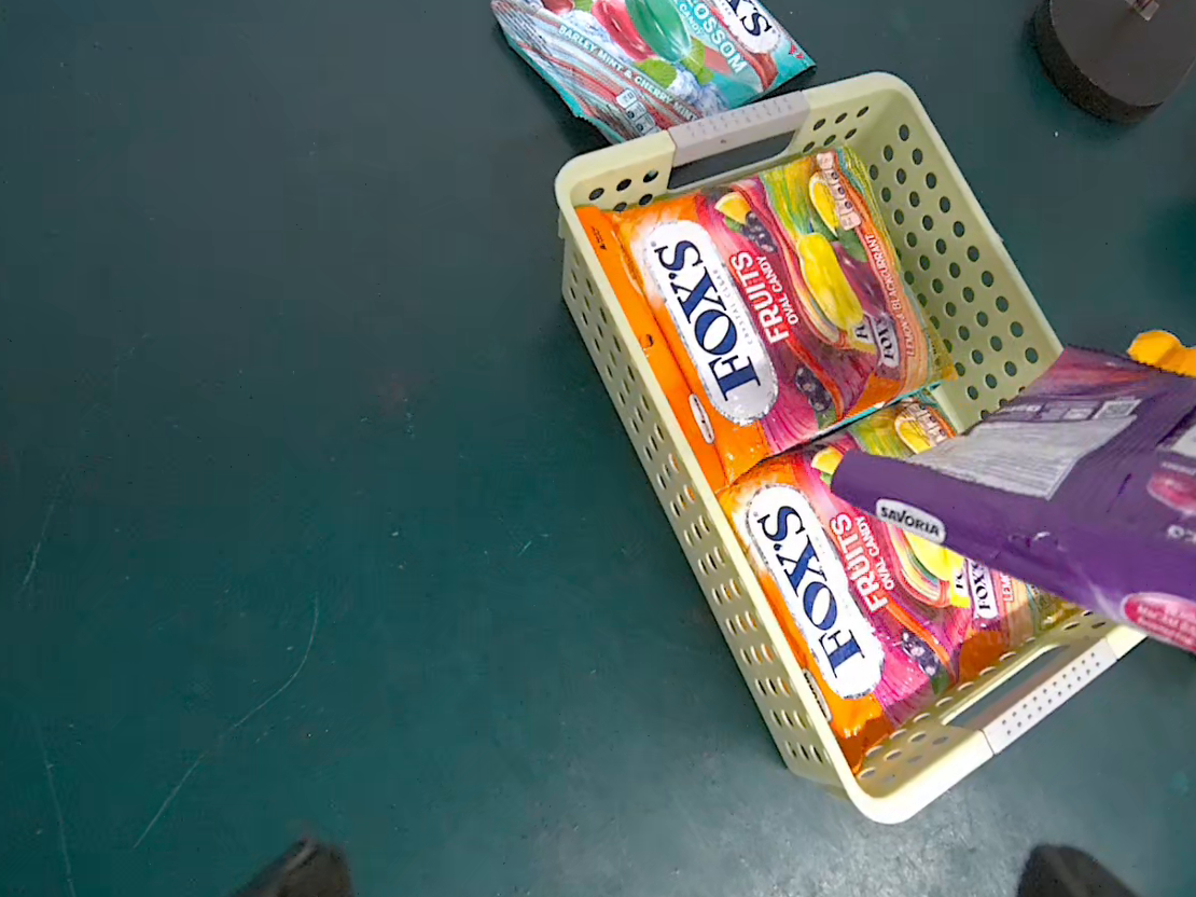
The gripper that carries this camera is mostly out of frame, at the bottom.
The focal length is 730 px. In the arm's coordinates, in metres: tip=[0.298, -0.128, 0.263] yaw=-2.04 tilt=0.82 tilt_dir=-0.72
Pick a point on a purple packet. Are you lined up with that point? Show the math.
Purple packet: pixel (1174, 500)
Spot straight below the gripper: (543, 778)
Gap right in the picture ~ 0.140 m
Gap up in the picture ~ 0.070 m
Picture right, in the arm's axes = (cos(yaw), sin(yaw)) = (cos(-2.04), sin(-2.04)) = (-0.452, -0.892)
Picture up, in the arm's axes = (-sin(yaw), cos(yaw)) = (0.892, -0.452)
Move = gap right * picture right + gap up * picture up = 0.140 * (-0.452, -0.892) + 0.070 * (0.892, -0.452) = (-0.001, -0.157) m
New position = tip + move = (0.298, -0.128) + (-0.001, -0.157) = (0.297, -0.285) m
Length of the move = sqrt((-0.001)**2 + (-0.157)**2) = 0.157 m
Lined up (within 0.02 m)? 0.157 >= 0.02, so no
